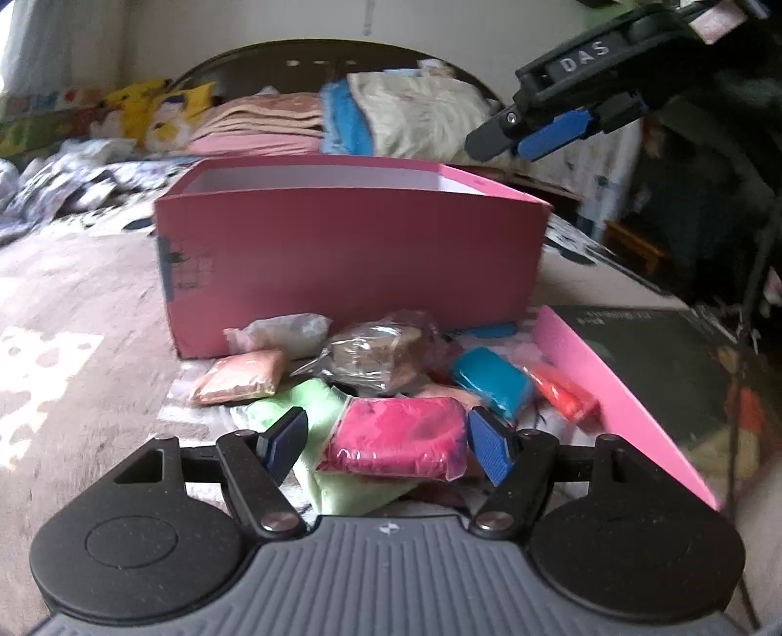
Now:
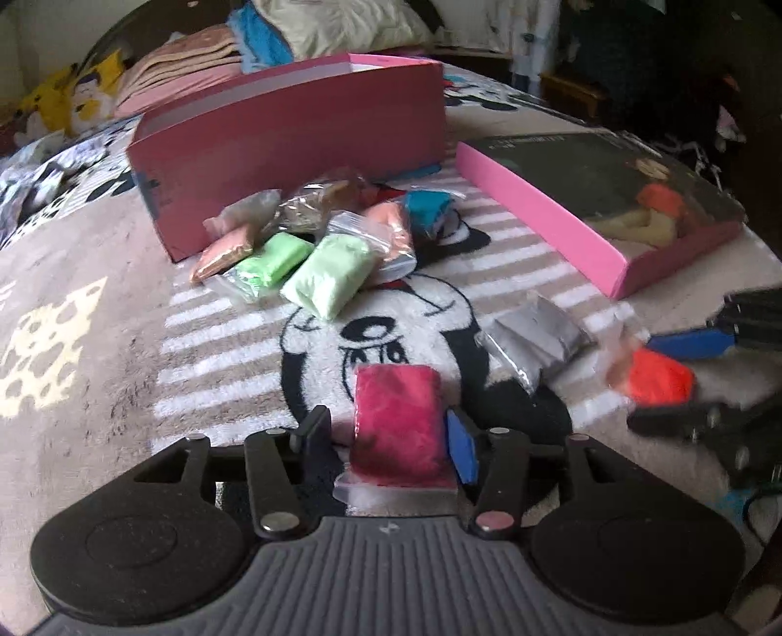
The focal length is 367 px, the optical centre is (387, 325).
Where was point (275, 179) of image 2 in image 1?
[327, 302]
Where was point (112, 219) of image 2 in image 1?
[137, 266]
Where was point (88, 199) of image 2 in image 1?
[126, 228]
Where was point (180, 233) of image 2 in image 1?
[193, 328]
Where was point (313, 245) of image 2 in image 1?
hidden
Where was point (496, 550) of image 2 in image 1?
on the gripper
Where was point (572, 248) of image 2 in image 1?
hidden
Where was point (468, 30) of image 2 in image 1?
[546, 163]
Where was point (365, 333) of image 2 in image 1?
hidden
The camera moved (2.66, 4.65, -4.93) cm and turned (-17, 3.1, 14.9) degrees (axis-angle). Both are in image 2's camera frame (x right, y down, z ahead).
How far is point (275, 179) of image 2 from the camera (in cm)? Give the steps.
Match in image 1: (327, 302)
Lens distortion: too large to triangulate
Depth by eye ≈ 25.9 cm
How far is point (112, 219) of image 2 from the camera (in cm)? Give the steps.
Match in image 1: (137, 266)
Lens distortion: too large to triangulate
Depth by eye ≈ 33.4 cm
